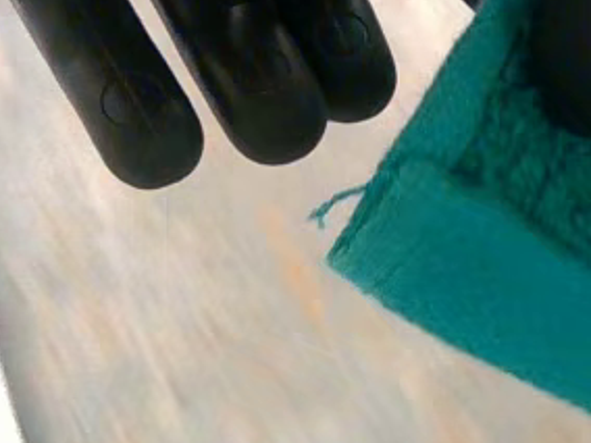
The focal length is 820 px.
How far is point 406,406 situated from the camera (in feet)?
1.750

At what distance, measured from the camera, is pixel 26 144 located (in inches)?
27.70

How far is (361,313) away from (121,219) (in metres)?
0.209

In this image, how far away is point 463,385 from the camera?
20.71 inches

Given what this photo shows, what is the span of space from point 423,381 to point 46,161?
1.188 feet

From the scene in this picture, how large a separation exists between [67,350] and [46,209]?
11.8 centimetres

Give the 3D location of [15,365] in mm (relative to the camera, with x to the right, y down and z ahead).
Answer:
(-210, 108, 645)

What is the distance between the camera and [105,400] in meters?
0.613

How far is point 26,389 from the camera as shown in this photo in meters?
0.636

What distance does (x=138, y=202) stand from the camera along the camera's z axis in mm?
651

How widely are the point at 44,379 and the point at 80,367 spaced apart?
0.030 meters

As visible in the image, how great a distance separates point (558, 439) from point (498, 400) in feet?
0.142

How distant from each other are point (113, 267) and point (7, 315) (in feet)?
0.307

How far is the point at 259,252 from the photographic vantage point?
1.990ft

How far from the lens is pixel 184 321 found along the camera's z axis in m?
0.610

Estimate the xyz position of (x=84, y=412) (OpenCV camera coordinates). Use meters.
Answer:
(-0.151, 0.138, 0.615)

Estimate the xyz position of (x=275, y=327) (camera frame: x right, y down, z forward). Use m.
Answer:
(-0.013, 0.074, 0.586)

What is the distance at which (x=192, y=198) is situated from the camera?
0.637 m
